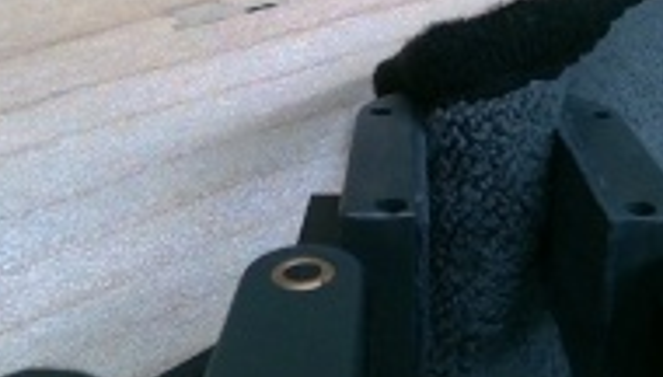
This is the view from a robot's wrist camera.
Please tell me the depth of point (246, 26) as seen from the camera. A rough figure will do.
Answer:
Somewhere near 12 cm.
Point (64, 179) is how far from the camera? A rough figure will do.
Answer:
11 cm.
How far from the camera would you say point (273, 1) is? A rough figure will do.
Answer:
That's 13 cm.
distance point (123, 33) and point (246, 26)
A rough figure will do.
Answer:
2 cm or so.
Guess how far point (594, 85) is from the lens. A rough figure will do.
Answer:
12 cm.
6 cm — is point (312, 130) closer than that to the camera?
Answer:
Nope
